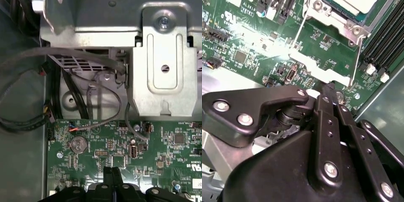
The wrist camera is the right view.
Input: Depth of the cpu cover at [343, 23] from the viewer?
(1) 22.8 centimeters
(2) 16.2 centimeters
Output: 2
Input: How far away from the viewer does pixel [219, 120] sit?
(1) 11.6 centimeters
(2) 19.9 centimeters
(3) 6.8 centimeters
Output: 3
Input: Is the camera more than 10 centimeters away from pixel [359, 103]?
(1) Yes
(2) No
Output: 1
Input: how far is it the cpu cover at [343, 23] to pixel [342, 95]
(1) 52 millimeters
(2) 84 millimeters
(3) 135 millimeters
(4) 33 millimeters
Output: 2
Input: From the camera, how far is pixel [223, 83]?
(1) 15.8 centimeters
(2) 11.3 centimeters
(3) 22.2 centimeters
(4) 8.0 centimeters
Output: 3
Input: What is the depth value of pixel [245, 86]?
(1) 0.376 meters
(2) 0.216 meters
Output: 2
